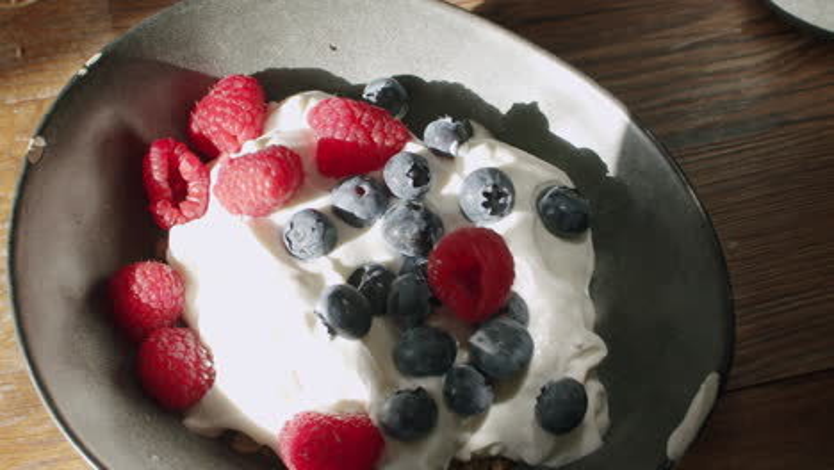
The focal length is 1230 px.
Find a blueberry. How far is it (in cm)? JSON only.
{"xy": [501, 348], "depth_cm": 29.0}
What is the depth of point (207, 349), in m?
0.29
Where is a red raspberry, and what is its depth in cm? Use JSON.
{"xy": [355, 137], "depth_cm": 30.7}
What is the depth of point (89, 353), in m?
0.28
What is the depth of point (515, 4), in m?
0.37
